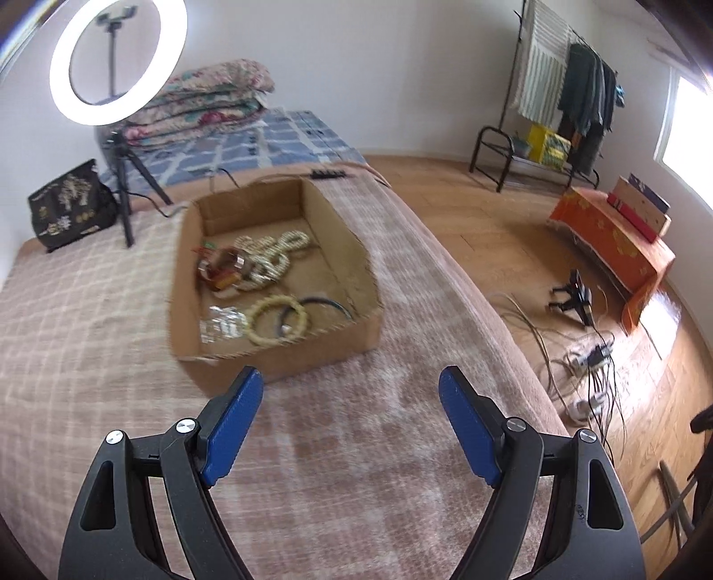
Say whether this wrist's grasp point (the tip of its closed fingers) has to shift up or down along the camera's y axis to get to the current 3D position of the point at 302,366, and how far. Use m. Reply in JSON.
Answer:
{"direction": "down", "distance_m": 0.020}

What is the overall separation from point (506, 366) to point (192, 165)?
861 mm

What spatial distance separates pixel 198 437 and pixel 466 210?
1.368 metres

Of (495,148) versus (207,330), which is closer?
(207,330)

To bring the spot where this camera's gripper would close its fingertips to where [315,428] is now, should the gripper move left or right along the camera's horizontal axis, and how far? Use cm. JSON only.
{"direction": "left", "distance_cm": 2.9}

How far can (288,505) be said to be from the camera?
0.493 feet

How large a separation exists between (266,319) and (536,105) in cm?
201.9

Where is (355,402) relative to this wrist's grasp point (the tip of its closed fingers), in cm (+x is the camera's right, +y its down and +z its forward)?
(0.3, 5.1, 8.4)

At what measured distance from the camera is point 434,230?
40.95 inches

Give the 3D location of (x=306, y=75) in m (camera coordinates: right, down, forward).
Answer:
(-0.250, -1.247, 1.168)

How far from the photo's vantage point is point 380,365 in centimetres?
24.1

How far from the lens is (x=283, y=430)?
192mm

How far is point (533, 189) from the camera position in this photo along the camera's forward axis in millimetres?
1685

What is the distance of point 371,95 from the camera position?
1349 mm

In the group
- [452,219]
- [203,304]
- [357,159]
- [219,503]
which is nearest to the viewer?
[219,503]

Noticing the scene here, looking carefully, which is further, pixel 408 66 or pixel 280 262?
pixel 408 66

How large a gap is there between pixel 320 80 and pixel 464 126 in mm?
1091

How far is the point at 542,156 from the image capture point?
140.6cm

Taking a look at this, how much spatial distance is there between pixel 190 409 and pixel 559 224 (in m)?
1.682

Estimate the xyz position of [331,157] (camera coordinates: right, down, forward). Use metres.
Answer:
(-0.051, -0.367, 0.661)

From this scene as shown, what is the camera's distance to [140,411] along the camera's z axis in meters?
0.178

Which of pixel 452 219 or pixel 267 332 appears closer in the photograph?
pixel 267 332

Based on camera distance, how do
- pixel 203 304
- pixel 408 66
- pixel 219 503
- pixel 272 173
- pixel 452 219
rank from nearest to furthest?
pixel 219 503 < pixel 203 304 < pixel 272 173 < pixel 452 219 < pixel 408 66

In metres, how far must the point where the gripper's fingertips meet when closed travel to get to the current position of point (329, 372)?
0.108

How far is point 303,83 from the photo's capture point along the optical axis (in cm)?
119.9

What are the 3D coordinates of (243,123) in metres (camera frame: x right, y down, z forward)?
(-0.447, -0.719, 0.919)

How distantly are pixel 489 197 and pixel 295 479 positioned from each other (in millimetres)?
1637
